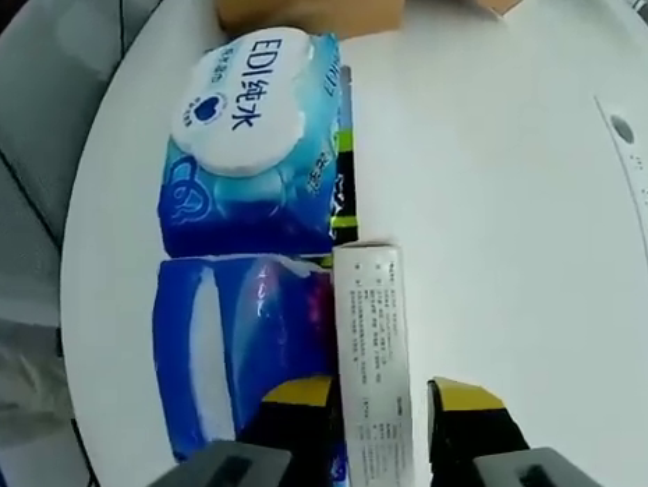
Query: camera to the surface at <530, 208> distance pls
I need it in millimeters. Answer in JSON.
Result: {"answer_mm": 171}
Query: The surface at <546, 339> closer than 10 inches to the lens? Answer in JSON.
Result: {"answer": true}
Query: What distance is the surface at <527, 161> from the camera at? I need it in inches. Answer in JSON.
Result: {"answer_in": 7.1}
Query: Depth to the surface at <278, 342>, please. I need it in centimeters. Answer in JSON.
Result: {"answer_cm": 11.5}
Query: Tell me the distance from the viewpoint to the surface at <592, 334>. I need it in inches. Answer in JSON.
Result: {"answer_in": 5.6}
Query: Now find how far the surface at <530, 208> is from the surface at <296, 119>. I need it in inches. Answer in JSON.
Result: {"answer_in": 6.6}
